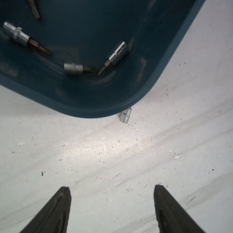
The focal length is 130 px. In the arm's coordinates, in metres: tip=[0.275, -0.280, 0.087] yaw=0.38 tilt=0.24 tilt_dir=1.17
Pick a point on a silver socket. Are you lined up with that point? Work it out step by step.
Silver socket: pixel (126, 117)
Spot straight below the gripper: (96, 142)
Offset right in the picture ≈ 0.037 m
Offset up in the picture ≈ 0.027 m
Picture right, in the arm's axes = (cos(yaw), sin(yaw)) = (cos(0.38), sin(0.38)) = (0.929, 0.371)
Picture up, in the arm's axes = (-sin(yaw), cos(yaw)) = (-0.371, 0.929)
Move = offset right × picture right + offset up × picture up = 0.037 × (0.929, 0.371) + 0.027 × (-0.371, 0.929) = (0.024, 0.039) m
Goal = tip + move = (0.275, -0.280) + (0.024, 0.039) = (0.299, -0.241) m
Length of the move = √(0.024² + 0.039²) = 0.046 m
Lined up (within 0.02 m)? 0.046 ≥ 0.02, so no
